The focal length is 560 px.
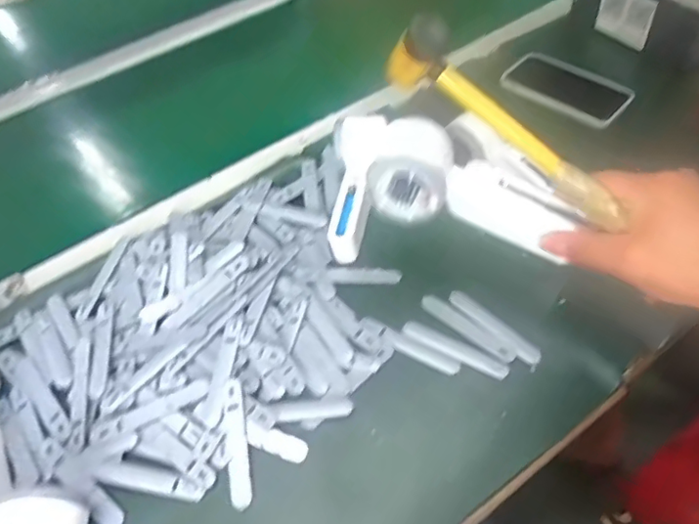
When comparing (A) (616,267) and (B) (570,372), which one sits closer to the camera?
(A) (616,267)

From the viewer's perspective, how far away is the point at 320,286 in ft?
1.690

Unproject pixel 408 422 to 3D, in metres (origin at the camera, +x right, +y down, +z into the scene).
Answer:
(0.046, 0.126, 0.436)

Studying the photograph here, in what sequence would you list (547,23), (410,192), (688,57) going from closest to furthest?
(410,192), (688,57), (547,23)

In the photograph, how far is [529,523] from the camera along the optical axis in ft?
3.473

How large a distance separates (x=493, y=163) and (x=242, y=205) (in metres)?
0.287

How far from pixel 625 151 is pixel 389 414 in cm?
46.8

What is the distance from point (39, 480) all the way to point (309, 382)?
0.688 feet

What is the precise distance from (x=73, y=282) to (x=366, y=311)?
28.8cm

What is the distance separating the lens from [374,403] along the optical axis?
17.62 inches

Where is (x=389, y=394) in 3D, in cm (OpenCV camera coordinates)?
(3.3, 10.7, 45.2)

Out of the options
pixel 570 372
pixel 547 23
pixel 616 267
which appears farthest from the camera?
pixel 547 23

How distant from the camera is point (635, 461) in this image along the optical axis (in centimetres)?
101.0

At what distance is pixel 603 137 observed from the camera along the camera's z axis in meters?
0.675

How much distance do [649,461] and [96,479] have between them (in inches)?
37.75

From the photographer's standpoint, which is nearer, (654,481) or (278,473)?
(278,473)

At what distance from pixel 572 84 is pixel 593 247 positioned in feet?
1.360

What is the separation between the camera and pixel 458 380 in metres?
0.453

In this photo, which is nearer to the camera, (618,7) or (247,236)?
(247,236)

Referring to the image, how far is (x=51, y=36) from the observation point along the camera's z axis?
1.105m

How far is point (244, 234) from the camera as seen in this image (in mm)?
558

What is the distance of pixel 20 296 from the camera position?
1.834ft

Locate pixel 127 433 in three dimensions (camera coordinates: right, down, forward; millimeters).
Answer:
(-173, 135, 450)
